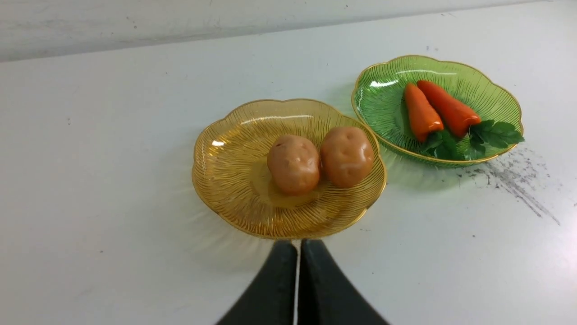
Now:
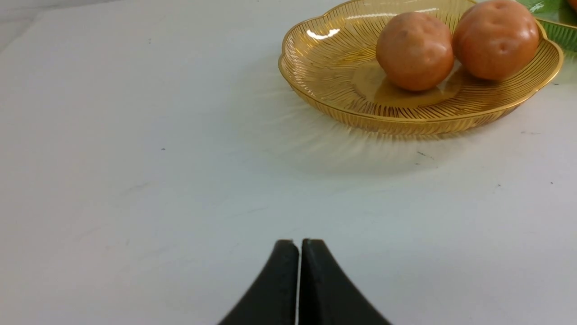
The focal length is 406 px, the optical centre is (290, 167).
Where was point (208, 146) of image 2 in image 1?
[138, 250]
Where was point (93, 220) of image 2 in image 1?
out of view
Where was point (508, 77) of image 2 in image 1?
[355, 185]
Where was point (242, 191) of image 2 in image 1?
[169, 293]
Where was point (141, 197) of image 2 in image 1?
[89, 305]
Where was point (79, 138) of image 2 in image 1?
[22, 246]
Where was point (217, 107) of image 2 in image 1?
[141, 206]
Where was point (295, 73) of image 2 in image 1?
[204, 180]
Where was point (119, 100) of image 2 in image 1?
[51, 200]
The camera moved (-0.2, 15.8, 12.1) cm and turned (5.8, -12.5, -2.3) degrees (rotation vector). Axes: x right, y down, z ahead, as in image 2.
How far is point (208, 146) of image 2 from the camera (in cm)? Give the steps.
In image 1: (138, 250)
Lens distortion: small
Corrected for the turn = (138, 250) rotated by (-5.8, 12.5, 2.3) degrees = (227, 284)
Disparity in y = 284 - 146 = 138 px
Pixels from centre = 284 - 167 = 117 px
Depth = (focal length * move down - pixels from centre * move ahead) / disparity = (406 * 15.8 - 117 * 12.1) / 138 = (6414.8 - 1415.7) / 138 = 4999.1 / 138 = 36.2 cm
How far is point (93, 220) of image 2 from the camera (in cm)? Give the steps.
In image 1: out of view, so can't triangulate
Estimated depth ~ 31.2 cm
